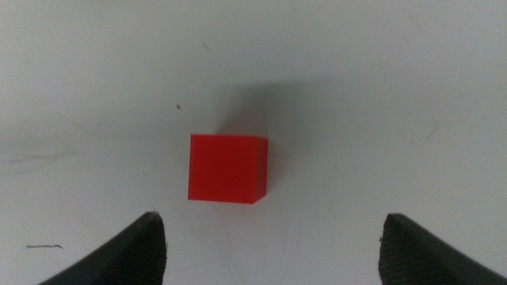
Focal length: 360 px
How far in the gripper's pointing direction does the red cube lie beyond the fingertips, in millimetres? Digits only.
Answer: 124
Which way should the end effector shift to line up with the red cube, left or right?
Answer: left
